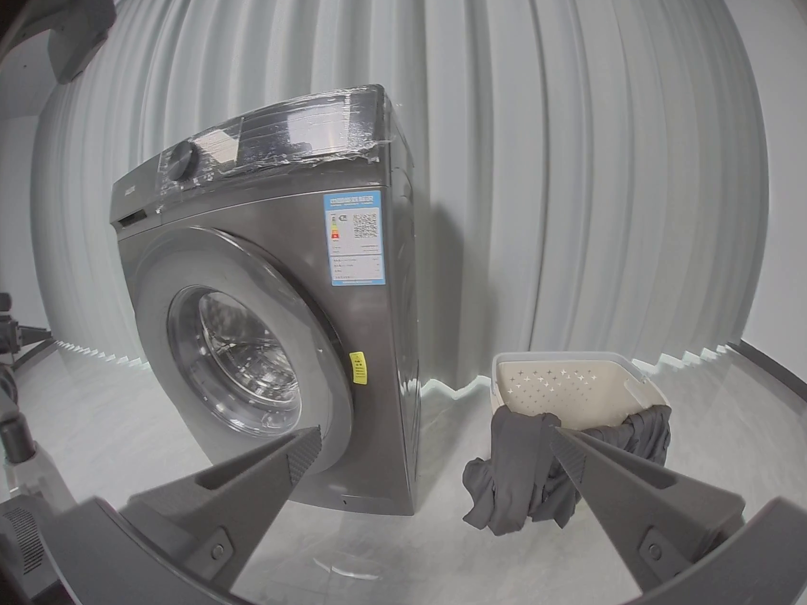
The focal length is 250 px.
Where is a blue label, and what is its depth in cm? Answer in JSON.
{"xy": [354, 236], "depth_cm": 27.6}
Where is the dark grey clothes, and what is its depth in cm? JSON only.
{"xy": [521, 480], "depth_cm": 38.3}
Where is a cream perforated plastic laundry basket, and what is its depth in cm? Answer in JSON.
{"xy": [568, 385], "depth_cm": 62.4}
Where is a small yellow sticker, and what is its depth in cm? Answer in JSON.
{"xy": [357, 367], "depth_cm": 33.9}
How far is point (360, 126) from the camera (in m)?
0.228
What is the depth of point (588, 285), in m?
0.906
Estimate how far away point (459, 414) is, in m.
0.876
